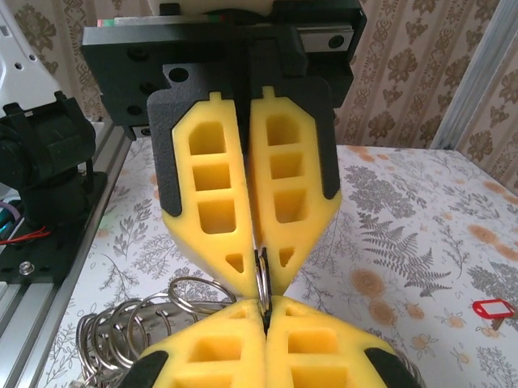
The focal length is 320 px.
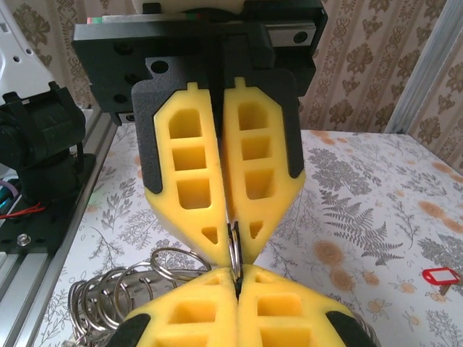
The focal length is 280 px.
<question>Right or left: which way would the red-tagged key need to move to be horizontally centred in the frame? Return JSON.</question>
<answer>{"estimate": "left"}</answer>
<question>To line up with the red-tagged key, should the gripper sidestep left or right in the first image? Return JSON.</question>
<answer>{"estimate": "right"}</answer>
